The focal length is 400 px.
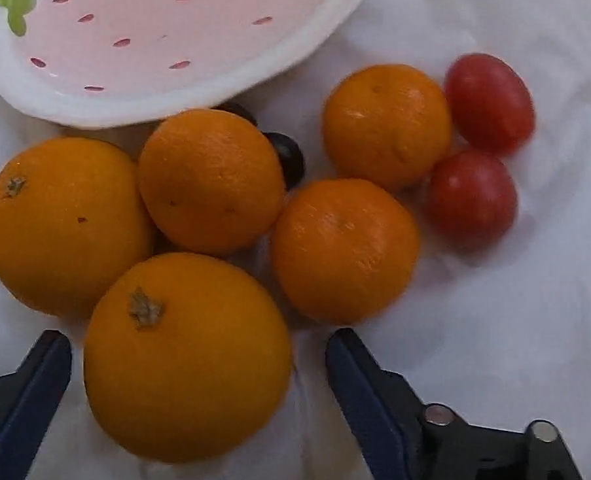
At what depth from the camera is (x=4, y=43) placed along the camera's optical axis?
0.139 metres

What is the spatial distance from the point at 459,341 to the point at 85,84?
17.3 centimetres

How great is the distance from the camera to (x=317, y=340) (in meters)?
0.122

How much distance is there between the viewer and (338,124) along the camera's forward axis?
12.3 cm

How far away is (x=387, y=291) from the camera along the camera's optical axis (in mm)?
111

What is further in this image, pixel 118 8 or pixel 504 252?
pixel 118 8

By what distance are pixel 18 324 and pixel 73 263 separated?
5.9cm

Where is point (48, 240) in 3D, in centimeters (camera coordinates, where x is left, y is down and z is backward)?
(7.2, 0.0, -10.3)

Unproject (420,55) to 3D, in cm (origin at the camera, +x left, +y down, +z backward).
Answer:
(-5.4, -7.2, -14.6)

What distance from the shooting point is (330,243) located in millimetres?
108

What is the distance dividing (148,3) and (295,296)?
0.500 feet

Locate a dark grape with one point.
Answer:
[287,155]

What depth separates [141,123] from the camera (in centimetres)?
13.5

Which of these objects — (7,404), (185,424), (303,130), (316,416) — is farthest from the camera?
(303,130)

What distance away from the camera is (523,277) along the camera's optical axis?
0.386 feet

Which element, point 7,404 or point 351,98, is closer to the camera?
point 7,404

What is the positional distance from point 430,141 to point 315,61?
61 mm

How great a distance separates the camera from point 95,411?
0.316 feet
